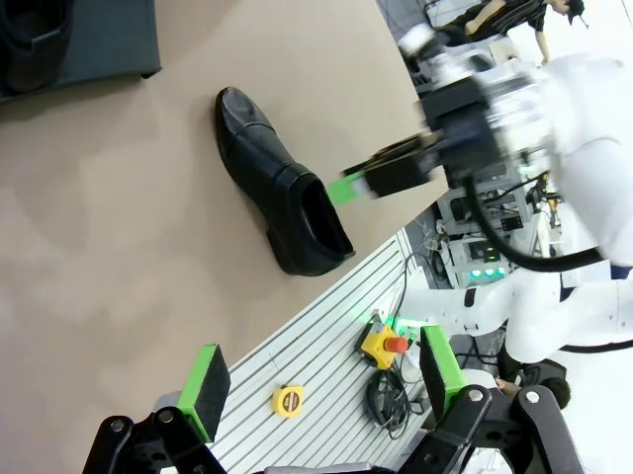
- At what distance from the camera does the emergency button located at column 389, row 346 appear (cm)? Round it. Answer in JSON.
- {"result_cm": 75}
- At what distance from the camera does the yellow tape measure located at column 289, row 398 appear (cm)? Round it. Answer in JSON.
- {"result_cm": 62}
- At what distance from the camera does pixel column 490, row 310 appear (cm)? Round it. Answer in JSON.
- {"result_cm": 72}
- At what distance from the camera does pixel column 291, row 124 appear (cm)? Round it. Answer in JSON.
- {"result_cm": 54}
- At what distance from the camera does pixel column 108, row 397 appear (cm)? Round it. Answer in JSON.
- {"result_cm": 31}
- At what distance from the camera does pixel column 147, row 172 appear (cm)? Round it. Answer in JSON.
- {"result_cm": 38}
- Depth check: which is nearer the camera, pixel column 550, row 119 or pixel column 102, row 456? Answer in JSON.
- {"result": "pixel column 102, row 456"}
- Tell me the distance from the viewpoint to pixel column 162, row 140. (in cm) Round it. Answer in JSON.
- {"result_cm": 39}
